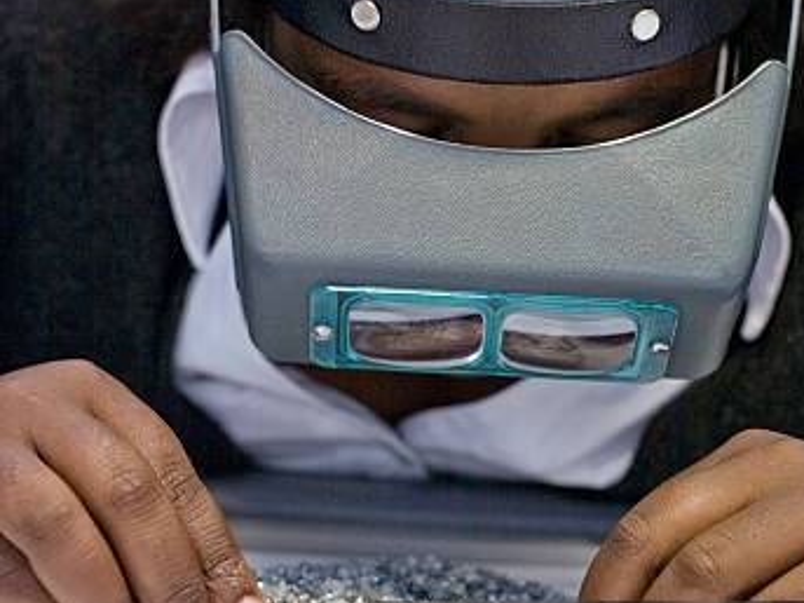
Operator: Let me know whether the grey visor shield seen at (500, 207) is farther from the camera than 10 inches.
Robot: yes
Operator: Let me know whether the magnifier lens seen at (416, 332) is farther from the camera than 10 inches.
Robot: yes
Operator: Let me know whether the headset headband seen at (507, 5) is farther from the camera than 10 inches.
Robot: yes
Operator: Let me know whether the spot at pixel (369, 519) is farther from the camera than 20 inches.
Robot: yes
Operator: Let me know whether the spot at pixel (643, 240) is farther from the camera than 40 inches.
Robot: no
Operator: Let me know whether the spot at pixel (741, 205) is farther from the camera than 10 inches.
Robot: yes
